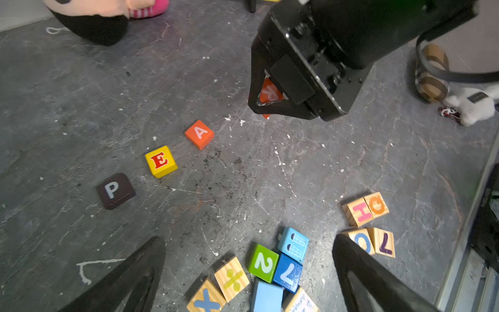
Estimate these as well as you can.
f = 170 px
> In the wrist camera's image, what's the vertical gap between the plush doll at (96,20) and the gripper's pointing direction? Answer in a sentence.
Moving 130 mm up aligns it.
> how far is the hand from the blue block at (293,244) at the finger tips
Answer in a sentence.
The fingertips are 142 mm from the blue block at (293,244).
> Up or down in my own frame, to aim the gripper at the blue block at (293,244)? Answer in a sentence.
To aim directly at the blue block at (293,244), the end effector must shift, in its own frame, down.
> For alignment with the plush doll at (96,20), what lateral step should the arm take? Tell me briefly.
Something like 221 mm left.
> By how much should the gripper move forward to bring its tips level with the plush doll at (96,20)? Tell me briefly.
Something like 240 mm.
